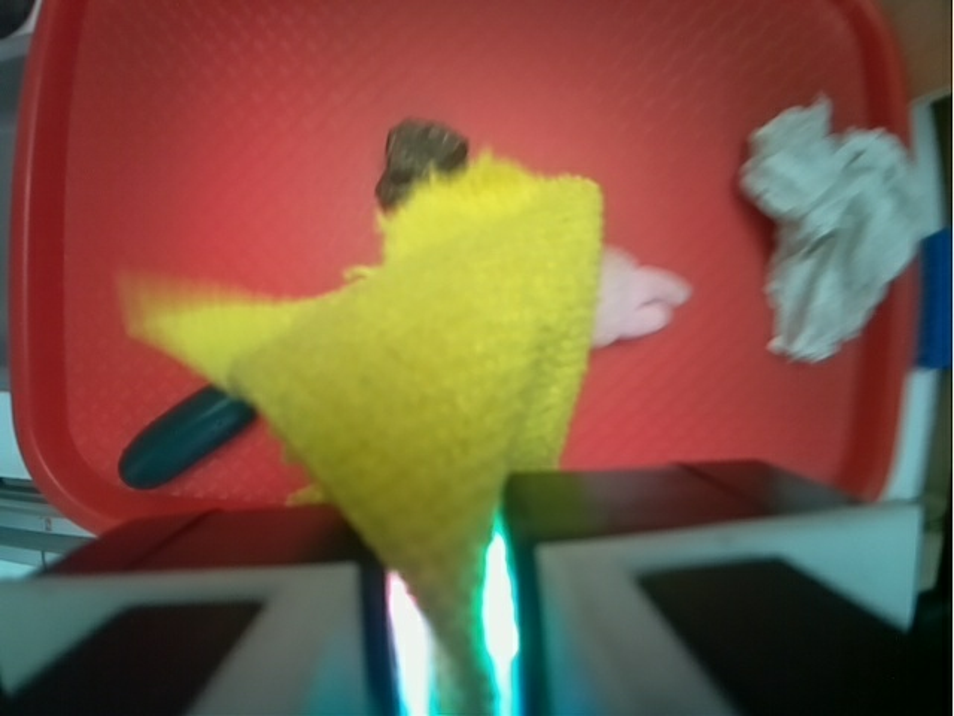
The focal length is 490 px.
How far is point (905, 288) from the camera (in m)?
0.201
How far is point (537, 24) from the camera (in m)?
0.198
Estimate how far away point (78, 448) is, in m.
0.211
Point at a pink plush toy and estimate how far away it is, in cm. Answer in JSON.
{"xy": [641, 297], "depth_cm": 20.2}
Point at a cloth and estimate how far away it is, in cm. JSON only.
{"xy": [839, 193], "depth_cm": 17.3}
